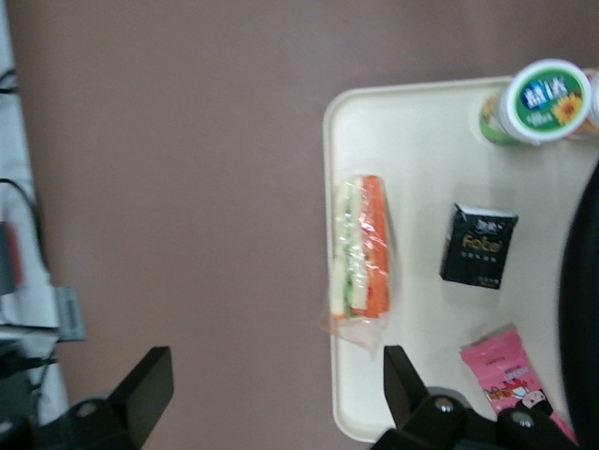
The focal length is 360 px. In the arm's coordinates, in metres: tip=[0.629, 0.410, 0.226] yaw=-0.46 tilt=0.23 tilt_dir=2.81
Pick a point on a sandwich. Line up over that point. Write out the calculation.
Sandwich: pixel (360, 253)
Going straight down, the gripper lands at: (345, 241)
Error right in the picture: about 0.016 m
Error up in the picture: about -0.010 m
Picture right, in the arm's axes = (cos(yaw), sin(yaw)) = (cos(-0.46), sin(-0.46)) = (0.896, -0.444)
Picture up, in the arm's axes = (-sin(yaw), cos(yaw)) = (0.444, 0.896)
Move = error right * picture right + error up * picture up = 0.016 * (0.896, -0.444) + (-0.010) * (0.444, 0.896) = (0.010, -0.016) m
Target = tip + move = (0.629, 0.410) + (0.010, -0.016) = (0.639, 0.394) m
Distance to move = sqrt(0.010^2 + (-0.016)^2) = 0.019 m
Lined up before moving (within 0.02 m)? 0.019 < 0.02, so yes
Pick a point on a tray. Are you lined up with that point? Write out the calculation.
Tray: pixel (421, 121)
Going straight down, the gripper lands at: (345, 241)
Error right in the picture: about 0.074 m
Error up in the picture: about 0.119 m
Picture right, in the arm's axes = (cos(yaw), sin(yaw)) = (cos(-0.46), sin(-0.46)) = (0.896, -0.444)
Picture up, in the arm's axes = (-sin(yaw), cos(yaw)) = (0.444, 0.896)
Move = error right * picture right + error up * picture up = 0.074 * (0.896, -0.444) + 0.119 * (0.444, 0.896) = (0.119, 0.074) m
Target = tip + move = (0.629, 0.410) + (0.119, 0.074) = (0.748, 0.484) m
Distance to move = sqrt(0.119^2 + 0.074^2) = 0.140 m
Lined up (within 0.02 m)? 0.140 >= 0.02, so no
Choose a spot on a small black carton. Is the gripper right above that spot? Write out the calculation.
Small black carton: pixel (479, 246)
Going straight down, the gripper lands at: (345, 241)
Error right in the picture: about 0.126 m
Error up in the picture: about 0.002 m
Picture right, in the arm's axes = (cos(yaw), sin(yaw)) = (cos(-0.46), sin(-0.46)) = (0.896, -0.444)
Picture up, in the arm's axes = (-sin(yaw), cos(yaw)) = (0.444, 0.896)
Move = error right * picture right + error up * picture up = 0.126 * (0.896, -0.444) + 0.002 * (0.444, 0.896) = (0.114, -0.054) m
Target = tip + move = (0.629, 0.410) + (0.114, -0.054) = (0.743, 0.356) m
Distance to move = sqrt(0.114^2 + (-0.054)^2) = 0.126 m
Lined up (within 0.02 m)? 0.126 >= 0.02, so no
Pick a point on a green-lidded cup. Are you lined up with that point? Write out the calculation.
Green-lidded cup: pixel (534, 100)
Going straight down, the gripper lands at: (345, 241)
Error right in the picture: about 0.144 m
Error up in the picture: about 0.121 m
Picture right, in the arm's axes = (cos(yaw), sin(yaw)) = (cos(-0.46), sin(-0.46)) = (0.896, -0.444)
Picture up, in the arm's axes = (-sin(yaw), cos(yaw)) = (0.444, 0.896)
Move = error right * picture right + error up * picture up = 0.144 * (0.896, -0.444) + 0.121 * (0.444, 0.896) = (0.183, 0.044) m
Target = tip + move = (0.629, 0.410) + (0.183, 0.044) = (0.812, 0.454) m
Distance to move = sqrt(0.183^2 + 0.044^2) = 0.188 m
Lined up (within 0.02 m)? 0.188 >= 0.02, so no
